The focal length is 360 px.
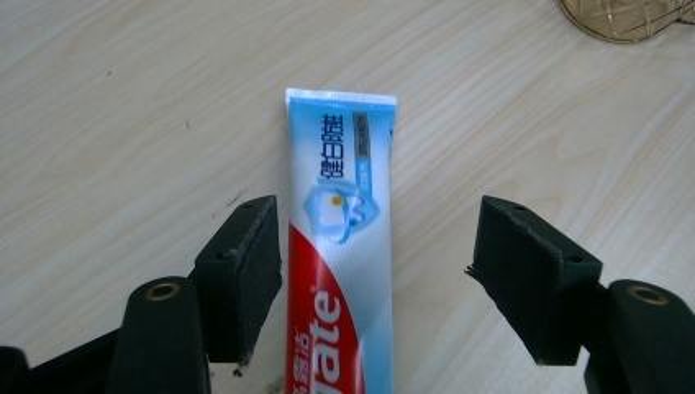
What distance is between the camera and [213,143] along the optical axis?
0.19m

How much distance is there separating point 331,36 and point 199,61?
80 mm

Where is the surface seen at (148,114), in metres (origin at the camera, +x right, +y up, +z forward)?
(-0.110, 0.046, 0.195)

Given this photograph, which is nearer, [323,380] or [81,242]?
[323,380]

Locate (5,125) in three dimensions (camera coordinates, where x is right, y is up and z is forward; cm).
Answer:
(-18.5, 3.9, 19.1)

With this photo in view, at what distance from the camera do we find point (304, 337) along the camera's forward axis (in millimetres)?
132

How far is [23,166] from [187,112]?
3.40 inches

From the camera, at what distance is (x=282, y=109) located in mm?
197

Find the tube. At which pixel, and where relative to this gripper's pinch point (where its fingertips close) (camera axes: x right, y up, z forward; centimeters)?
(343, 204), offset (-1.1, 0.4, 3.9)

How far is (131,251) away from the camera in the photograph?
168 mm

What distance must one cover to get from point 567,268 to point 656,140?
18.5 centimetres

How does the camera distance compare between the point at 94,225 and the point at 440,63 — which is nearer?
the point at 94,225

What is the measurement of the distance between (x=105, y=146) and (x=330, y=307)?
0.15 meters

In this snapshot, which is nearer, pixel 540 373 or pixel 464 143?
pixel 540 373

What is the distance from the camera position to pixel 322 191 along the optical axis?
0.15 meters

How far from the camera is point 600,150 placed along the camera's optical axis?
191 mm

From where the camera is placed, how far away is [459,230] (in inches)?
6.86

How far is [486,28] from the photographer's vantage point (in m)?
0.22
